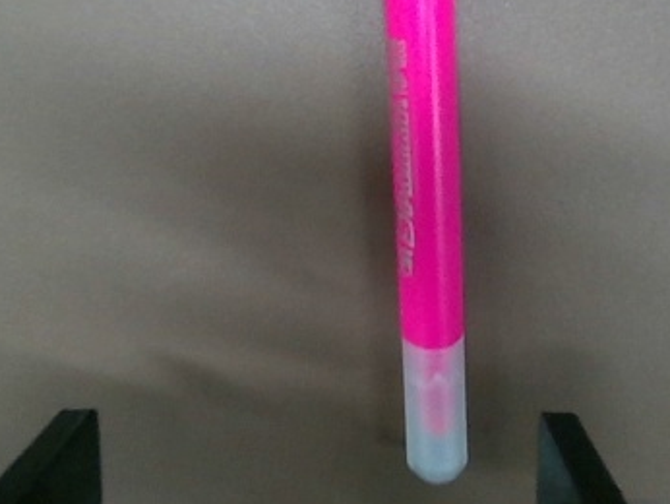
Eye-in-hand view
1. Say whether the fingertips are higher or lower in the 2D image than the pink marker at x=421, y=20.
lower
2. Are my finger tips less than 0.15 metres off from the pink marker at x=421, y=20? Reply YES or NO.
YES
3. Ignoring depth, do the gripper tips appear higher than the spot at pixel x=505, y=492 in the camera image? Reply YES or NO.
YES
